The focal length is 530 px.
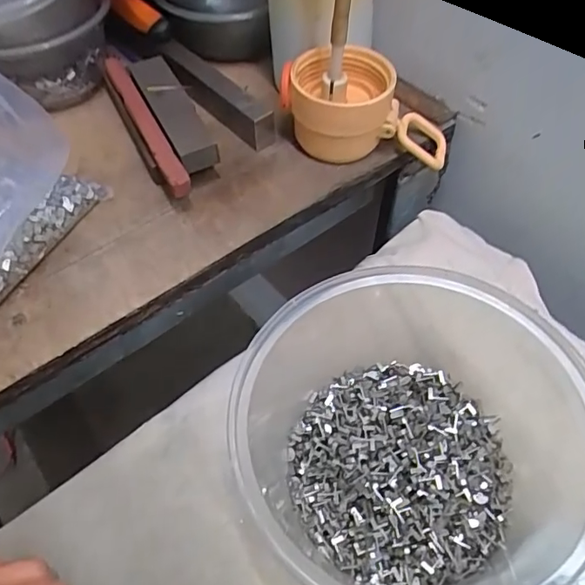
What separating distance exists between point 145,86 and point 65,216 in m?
0.101

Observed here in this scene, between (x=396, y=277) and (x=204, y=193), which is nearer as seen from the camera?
(x=396, y=277)

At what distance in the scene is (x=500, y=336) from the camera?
23.3 centimetres

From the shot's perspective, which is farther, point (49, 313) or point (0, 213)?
point (49, 313)

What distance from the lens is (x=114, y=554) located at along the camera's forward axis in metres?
0.237

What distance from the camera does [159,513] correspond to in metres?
0.245

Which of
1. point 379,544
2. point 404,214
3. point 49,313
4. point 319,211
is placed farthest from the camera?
point 404,214

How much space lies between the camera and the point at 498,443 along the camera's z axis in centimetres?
25.1

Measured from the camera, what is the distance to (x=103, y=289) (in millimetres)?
294

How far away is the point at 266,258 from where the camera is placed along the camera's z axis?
366 mm

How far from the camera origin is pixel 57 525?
249mm

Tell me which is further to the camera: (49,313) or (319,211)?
(319,211)

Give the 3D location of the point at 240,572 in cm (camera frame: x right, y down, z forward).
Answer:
(-2.2, 12.1, 22.7)

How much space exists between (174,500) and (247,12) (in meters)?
0.319

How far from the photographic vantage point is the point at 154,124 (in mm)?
323

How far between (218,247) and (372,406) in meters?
0.125

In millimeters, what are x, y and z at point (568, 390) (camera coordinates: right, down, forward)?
(107, 38, 204)

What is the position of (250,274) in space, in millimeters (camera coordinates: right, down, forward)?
(-30, -13, 371)

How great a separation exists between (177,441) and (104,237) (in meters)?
0.129

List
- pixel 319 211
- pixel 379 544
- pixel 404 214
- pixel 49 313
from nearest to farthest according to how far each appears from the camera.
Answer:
pixel 379 544, pixel 49 313, pixel 319 211, pixel 404 214

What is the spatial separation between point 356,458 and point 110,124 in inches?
11.23

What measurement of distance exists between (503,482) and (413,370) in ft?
0.214

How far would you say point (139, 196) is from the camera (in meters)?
0.336
